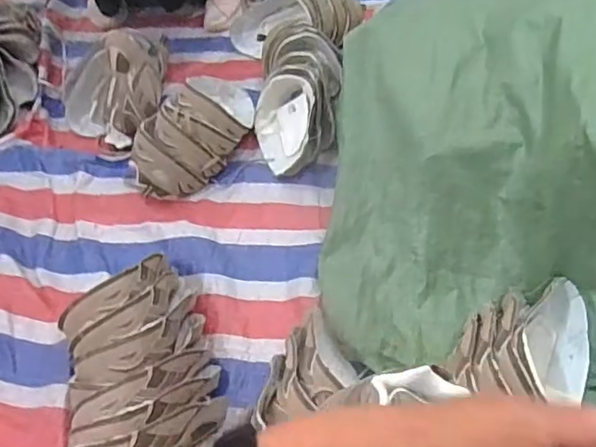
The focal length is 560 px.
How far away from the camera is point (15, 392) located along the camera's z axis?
0.93m

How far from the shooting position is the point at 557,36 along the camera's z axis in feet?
2.85

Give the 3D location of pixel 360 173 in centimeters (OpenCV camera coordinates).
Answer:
(11.5, -9.0, 100.0)

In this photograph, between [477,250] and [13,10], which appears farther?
[13,10]

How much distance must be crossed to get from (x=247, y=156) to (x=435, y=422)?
1017mm

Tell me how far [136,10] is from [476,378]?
1.32 metres

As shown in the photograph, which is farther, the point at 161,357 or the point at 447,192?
the point at 447,192

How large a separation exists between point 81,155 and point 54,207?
0.14 meters

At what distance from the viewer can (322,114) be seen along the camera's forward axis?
1.18 metres

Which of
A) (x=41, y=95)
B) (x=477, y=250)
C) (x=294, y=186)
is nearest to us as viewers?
(x=477, y=250)

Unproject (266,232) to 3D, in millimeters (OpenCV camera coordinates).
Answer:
(-57, 18, 1054)

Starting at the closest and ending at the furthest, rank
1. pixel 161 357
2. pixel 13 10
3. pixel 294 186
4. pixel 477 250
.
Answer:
pixel 161 357 → pixel 477 250 → pixel 294 186 → pixel 13 10

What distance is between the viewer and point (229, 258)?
104.8 centimetres

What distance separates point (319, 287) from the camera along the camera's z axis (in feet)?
3.19

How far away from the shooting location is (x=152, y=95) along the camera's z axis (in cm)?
124.0

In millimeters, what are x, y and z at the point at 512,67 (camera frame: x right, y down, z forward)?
(361, -263, 917)

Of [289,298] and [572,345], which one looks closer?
[572,345]

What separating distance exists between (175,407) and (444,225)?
0.51 metres

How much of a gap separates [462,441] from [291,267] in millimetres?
791

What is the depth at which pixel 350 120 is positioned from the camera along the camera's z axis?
3.297ft

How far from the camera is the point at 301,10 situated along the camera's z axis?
1.39m

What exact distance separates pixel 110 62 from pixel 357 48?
54.0 centimetres

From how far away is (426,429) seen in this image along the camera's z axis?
0.24m
